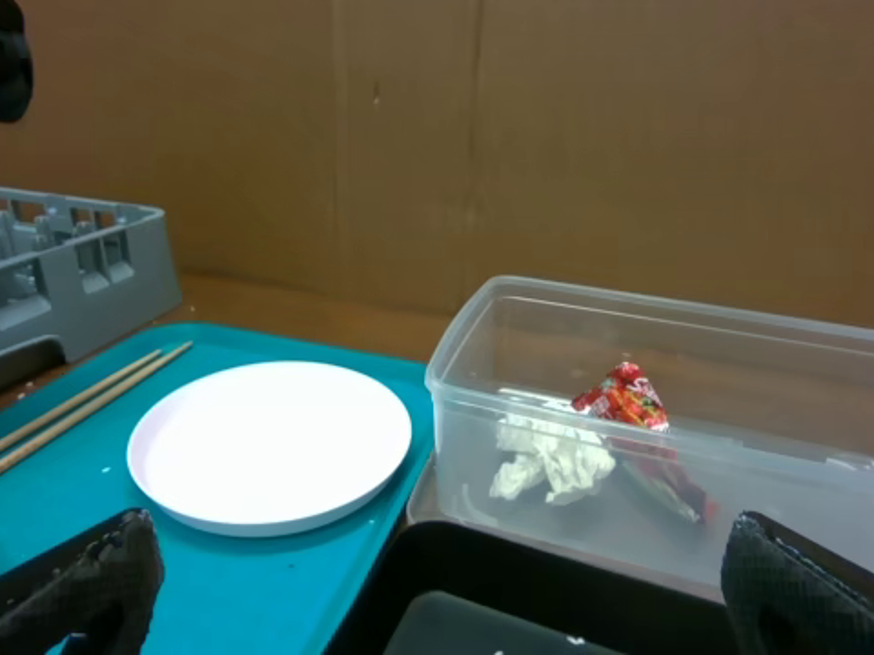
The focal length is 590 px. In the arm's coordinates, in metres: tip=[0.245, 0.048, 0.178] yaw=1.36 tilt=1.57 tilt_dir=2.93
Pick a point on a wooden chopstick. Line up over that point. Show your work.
Wooden chopstick: at (46, 437)
Where the gripper would land: below the image
Error right in the image ≈ -0.266 m
Error up in the image ≈ 0.263 m
Image right, in the arm's axes = (cos(yaw), sin(yaw)) = (cos(1.36), sin(1.36)) = (0.209, 0.978)
Image up, in the arm's axes = (-sin(yaw), cos(yaw)) = (-0.978, 0.209)
Move = error right × image right + error up × image up = -0.266 × (0.209, 0.978) + 0.263 × (-0.978, 0.209) = (-0.313, -0.205) m
Target = tip + move = (0.245, 0.048) + (-0.313, -0.205) = (-0.068, -0.157) m
Distance to move = √((-0.313)² + (-0.205)²) = 0.374 m
Lined up before the move (within 0.02 m)? 0.374 ≥ 0.02, so no
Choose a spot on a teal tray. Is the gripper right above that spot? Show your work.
Teal tray: at (255, 597)
Where the gripper would land: below the image
Error right in the image ≈ -0.085 m
Error up in the image ≈ 0.144 m
Image right, in the arm's axes = (cos(yaw), sin(yaw)) = (cos(1.36), sin(1.36)) = (0.209, 0.978)
Image up, in the arm's axes = (-sin(yaw), cos(yaw)) = (-0.978, 0.209)
Move = error right × image right + error up × image up = -0.085 × (0.209, 0.978) + 0.144 × (-0.978, 0.209) = (-0.159, -0.053) m
Target = tip + move = (0.245, 0.048) + (-0.159, -0.053) = (0.086, -0.005) m
Distance to move = √((-0.159)² + (-0.053)²) = 0.168 m
Lined up (within 0.02 m)? 0.168 ≥ 0.02, so no
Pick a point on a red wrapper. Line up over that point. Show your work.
Red wrapper: at (619, 401)
Where the gripper would land: below the image
Error right in the image ≈ 0.136 m
Error up in the image ≈ 0.291 m
Image right, in the arm's axes = (cos(yaw), sin(yaw)) = (cos(1.36), sin(1.36)) = (0.209, 0.978)
Image up, in the arm's axes = (-sin(yaw), cos(yaw)) = (-0.978, 0.209)
Move = error right × image right + error up × image up = 0.136 × (0.209, 0.978) + 0.291 × (-0.978, 0.209) = (-0.256, 0.194) m
Target = tip + move = (0.245, 0.048) + (-0.256, 0.194) = (-0.011, 0.242) m
Distance to move = √((-0.256)² + 0.194²) = 0.321 m
Lined up before the move (within 0.02 m)? 0.321 ≥ 0.02, so no
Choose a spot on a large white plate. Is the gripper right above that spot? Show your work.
Large white plate: at (272, 444)
Where the gripper would land: below the image
Error right in the image ≈ -0.109 m
Error up in the image ≈ 0.269 m
Image right, in the arm's axes = (cos(yaw), sin(yaw)) = (cos(1.36), sin(1.36)) = (0.209, 0.978)
Image up, in the arm's axes = (-sin(yaw), cos(yaw)) = (-0.978, 0.209)
Move = error right × image right + error up × image up = -0.109 × (0.209, 0.978) + 0.269 × (-0.978, 0.209) = (-0.286, -0.050) m
Target = tip + move = (0.245, 0.048) + (-0.286, -0.050) = (-0.041, -0.002) m
Distance to move = √((-0.286)² + (-0.050)²) = 0.290 m
Lined up (within 0.02 m)? 0.290 ≥ 0.02, so no
